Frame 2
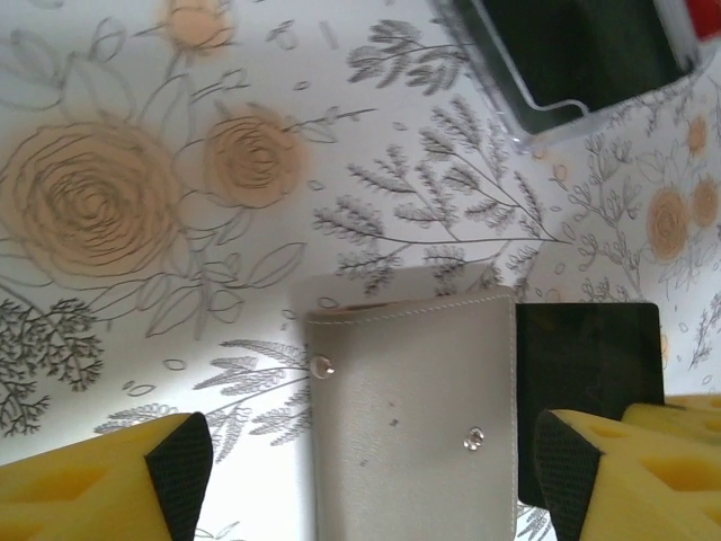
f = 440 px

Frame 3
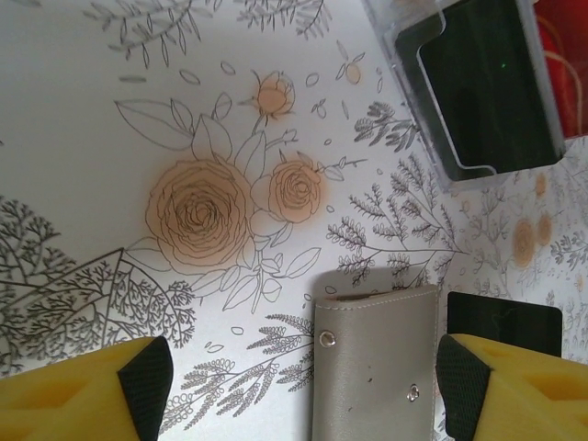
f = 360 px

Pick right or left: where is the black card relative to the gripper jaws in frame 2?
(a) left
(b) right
(b) right
